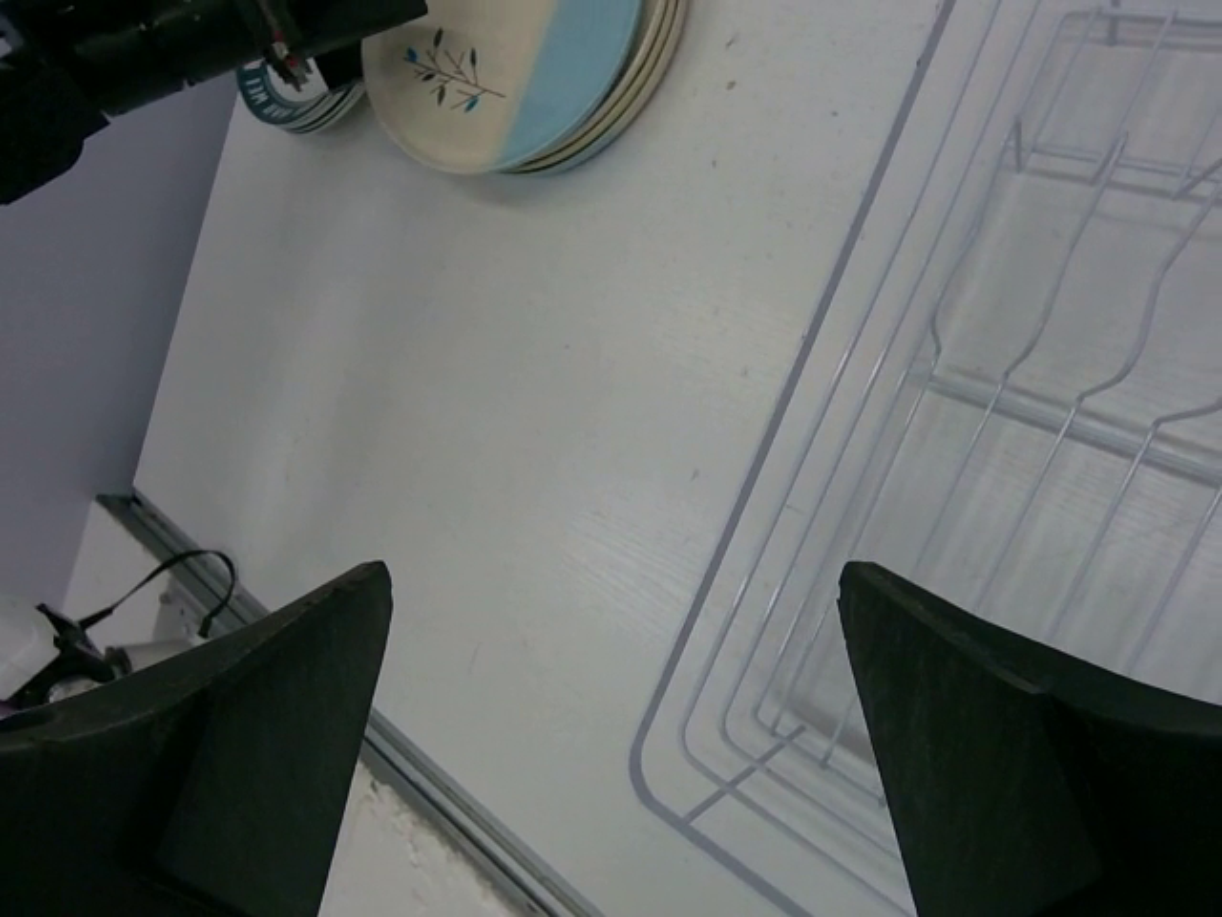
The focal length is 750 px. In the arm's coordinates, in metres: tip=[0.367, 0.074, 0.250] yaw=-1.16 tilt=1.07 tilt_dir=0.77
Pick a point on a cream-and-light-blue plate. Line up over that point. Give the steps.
Cream-and-light-blue plate: at (482, 85)
Where the gripper would land: (905, 565)
Error right in the picture ≈ -0.239 m
Error up in the picture ≈ 0.316 m
Picture right, in the arm's axes = (cos(yaw), sin(yaw)) = (cos(-1.16), sin(-1.16)) = (0.399, -0.917)
Picture up, in the arm's axes = (-sin(yaw), cos(yaw)) = (0.917, 0.399)
Move = error right × picture right + error up × picture up = -0.239 × (0.399, -0.917) + 0.316 × (0.917, 0.399) = (0.194, 0.345) m
Target = tip + move = (0.367, 0.074) + (0.194, 0.345) = (0.561, 0.419) m
Length of the move = √(0.194² + 0.345²) = 0.396 m
Lined up to begin with (within 0.02 m)? 0.396 ≥ 0.02, so no
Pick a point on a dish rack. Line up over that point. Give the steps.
Dish rack: at (995, 428)
Where the gripper would land: (905, 565)
Error right in the picture ≈ 0.045 m
Error up in the picture ≈ 0.062 m
Picture right, in the arm's axes = (cos(yaw), sin(yaw)) = (cos(-1.16), sin(-1.16)) = (0.399, -0.917)
Picture up, in the arm's axes = (-sin(yaw), cos(yaw)) = (0.917, 0.399)
Move = error right × picture right + error up × picture up = 0.045 × (0.399, -0.917) + 0.062 × (0.917, 0.399) = (0.075, -0.017) m
Target = tip + move = (0.367, 0.074) + (0.075, -0.017) = (0.442, 0.057) m
Length of the move = √(0.075² + (-0.017)²) = 0.077 m
Lined up to begin with (within 0.02 m)? 0.077 ≥ 0.02, so no
